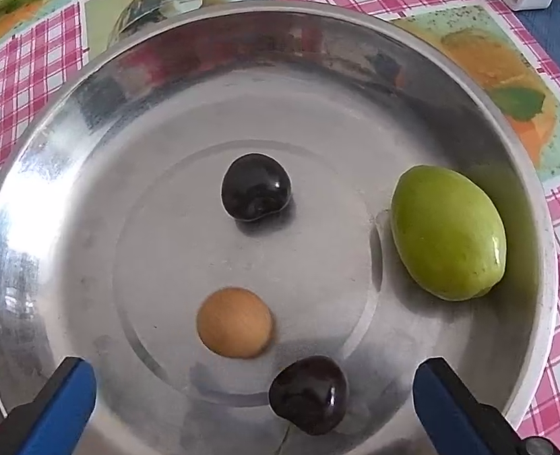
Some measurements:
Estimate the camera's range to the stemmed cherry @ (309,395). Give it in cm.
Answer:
12.9 cm
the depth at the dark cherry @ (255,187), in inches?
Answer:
6.1 in
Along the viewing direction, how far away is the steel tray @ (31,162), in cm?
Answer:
16.9 cm
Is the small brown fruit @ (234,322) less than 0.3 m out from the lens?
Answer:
Yes
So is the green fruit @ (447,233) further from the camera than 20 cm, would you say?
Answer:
No
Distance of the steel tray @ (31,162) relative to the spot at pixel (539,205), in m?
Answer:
0.215 m
